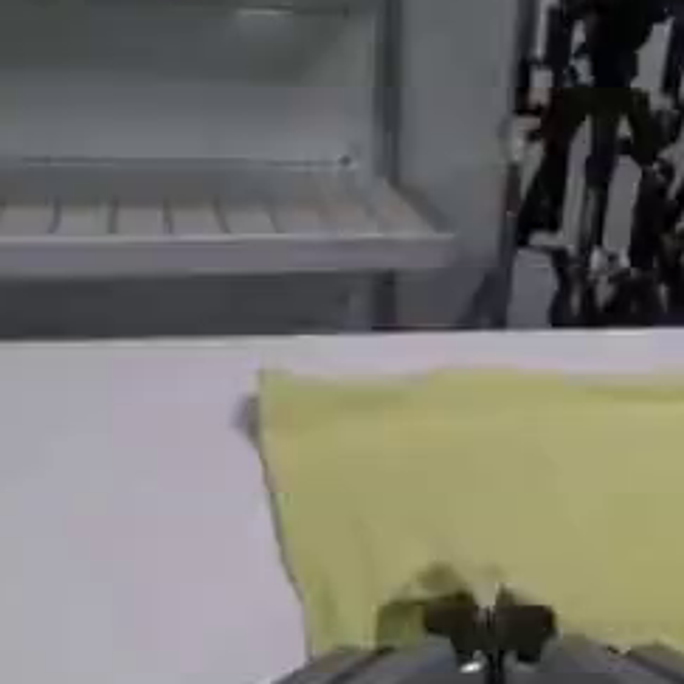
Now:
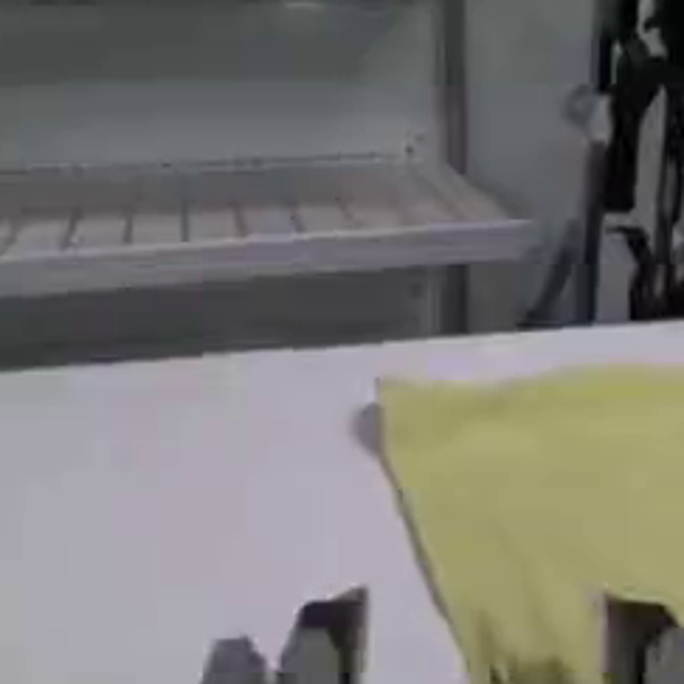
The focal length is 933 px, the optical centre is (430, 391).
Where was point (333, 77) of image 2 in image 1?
[272, 84]
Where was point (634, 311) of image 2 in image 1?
[554, 328]
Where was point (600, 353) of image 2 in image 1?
[479, 356]
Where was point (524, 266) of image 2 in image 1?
[449, 279]
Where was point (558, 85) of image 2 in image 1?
[491, 108]
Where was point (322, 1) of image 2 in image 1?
[264, 9]
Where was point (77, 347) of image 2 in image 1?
[1, 336]
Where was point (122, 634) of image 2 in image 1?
out of view
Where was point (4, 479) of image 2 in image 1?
out of view
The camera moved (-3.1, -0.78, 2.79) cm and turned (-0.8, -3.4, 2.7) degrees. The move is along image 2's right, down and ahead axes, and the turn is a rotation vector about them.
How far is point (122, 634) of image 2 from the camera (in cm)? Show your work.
Match in image 1: out of view, so can't triangulate
Depth ~ 28.7 cm
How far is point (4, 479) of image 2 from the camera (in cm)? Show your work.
Match in image 1: out of view, so can't triangulate
Depth ~ 37.5 cm
